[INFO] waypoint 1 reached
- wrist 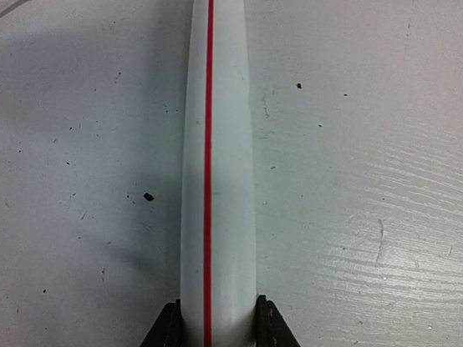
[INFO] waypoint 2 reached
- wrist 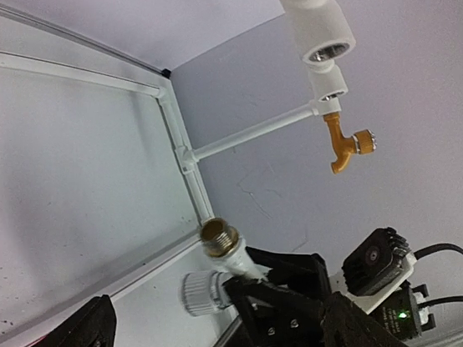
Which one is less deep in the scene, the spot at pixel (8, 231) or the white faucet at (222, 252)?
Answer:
white faucet at (222, 252)
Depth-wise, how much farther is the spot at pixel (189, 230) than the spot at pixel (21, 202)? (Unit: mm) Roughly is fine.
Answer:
352
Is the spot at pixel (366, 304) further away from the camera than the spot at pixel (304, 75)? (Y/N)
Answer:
N
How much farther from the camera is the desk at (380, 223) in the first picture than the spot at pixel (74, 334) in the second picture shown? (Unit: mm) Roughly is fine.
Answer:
31
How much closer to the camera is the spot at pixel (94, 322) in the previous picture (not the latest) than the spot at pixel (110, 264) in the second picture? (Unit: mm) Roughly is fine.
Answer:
304
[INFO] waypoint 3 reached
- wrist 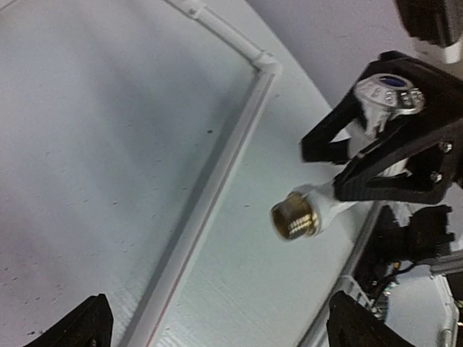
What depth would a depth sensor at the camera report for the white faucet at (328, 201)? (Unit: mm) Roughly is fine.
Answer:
134
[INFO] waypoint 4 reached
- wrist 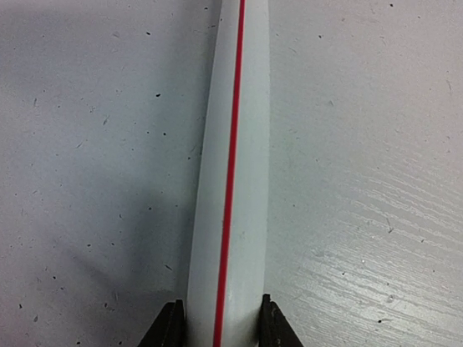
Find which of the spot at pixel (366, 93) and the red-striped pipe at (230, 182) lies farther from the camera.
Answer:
spot at pixel (366, 93)
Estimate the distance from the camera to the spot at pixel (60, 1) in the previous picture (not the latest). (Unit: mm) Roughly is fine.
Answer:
301
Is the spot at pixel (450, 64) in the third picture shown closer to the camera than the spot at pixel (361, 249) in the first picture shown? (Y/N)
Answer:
N
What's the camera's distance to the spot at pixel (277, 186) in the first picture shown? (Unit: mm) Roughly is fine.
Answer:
108
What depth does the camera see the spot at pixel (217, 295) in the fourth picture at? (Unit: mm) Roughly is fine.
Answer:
88
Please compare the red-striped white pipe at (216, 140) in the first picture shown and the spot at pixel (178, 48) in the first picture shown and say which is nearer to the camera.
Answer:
red-striped white pipe at (216, 140) in the first picture shown
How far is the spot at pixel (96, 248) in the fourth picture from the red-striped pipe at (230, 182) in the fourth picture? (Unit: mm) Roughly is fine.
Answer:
65
